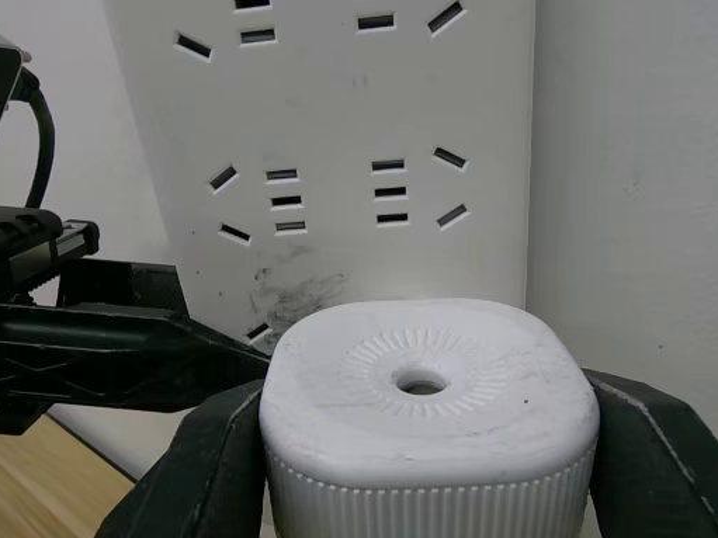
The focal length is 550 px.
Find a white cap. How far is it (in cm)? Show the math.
Location: (429, 426)
Edges: (271, 480), (589, 469)
Size in the image = √((589 - 271)² + (480 - 469)²) = 318 px
Actual size ≈ 4.7 cm
Distance from the camera = focal length × actual size / size in the image = 550 × 4.7 / 318 = 8.1 cm
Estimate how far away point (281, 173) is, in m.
0.112
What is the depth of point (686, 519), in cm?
6.4
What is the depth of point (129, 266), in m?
0.169
